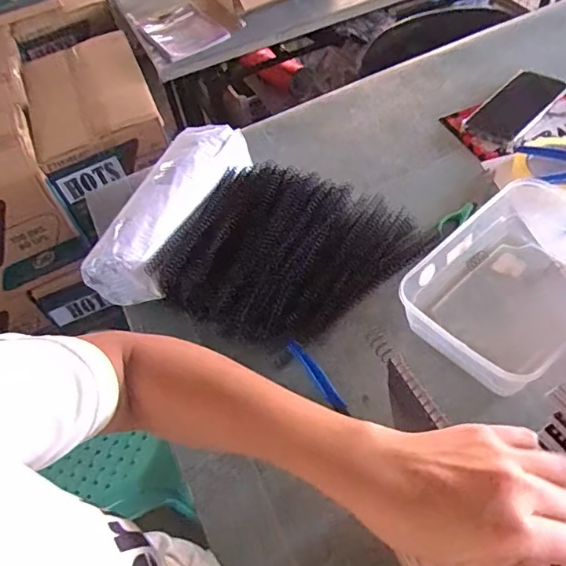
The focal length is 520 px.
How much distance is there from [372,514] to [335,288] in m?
0.355

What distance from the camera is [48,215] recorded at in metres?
1.249

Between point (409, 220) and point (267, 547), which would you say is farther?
point (409, 220)

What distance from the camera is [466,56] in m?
0.882

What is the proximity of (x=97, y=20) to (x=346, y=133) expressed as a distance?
1.248 metres

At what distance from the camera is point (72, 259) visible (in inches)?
53.50

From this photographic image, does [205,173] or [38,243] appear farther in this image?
[38,243]

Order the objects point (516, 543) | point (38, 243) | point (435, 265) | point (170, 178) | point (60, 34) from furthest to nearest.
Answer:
point (60, 34) > point (38, 243) > point (170, 178) > point (435, 265) > point (516, 543)

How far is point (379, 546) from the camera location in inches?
18.02

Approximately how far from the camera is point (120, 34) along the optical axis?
1506 millimetres

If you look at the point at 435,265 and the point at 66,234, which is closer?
the point at 435,265

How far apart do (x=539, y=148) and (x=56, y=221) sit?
1.060m

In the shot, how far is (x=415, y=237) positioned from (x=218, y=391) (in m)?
0.401

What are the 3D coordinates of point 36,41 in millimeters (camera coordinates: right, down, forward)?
(-816, -800, 1730)

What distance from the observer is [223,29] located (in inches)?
54.96

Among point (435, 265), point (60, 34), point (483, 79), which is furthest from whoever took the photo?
point (60, 34)

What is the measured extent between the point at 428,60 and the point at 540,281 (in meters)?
0.490

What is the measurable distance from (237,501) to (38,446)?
0.248 metres

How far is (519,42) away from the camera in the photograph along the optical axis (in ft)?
2.829

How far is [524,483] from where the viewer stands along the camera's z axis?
0.252 m

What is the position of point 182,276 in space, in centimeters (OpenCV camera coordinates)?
(-11.2, -0.7, 58.2)

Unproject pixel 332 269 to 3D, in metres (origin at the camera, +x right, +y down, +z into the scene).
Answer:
(0.058, -0.016, 0.617)

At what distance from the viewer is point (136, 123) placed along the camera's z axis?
1.194 metres
